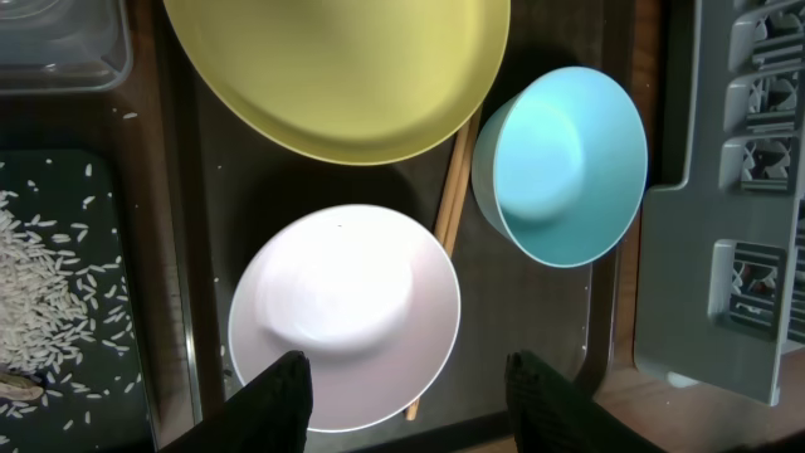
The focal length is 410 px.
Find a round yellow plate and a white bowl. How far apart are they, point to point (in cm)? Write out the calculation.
Round yellow plate: pixel (356, 77), depth ≈ 23.5 cm
White bowl: pixel (347, 297), depth ≈ 24.9 cm
Gap in the image plane ≈ 12.9 cm
Depth gap = 24.9 − 23.5 = 1.4 cm
Total distance = √(gap in the image plane² + depth gap²) = √(12.9² + 1.4²) = 13.0 cm
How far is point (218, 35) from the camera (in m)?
0.206
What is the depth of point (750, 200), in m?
0.269
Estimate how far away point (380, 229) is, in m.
0.240
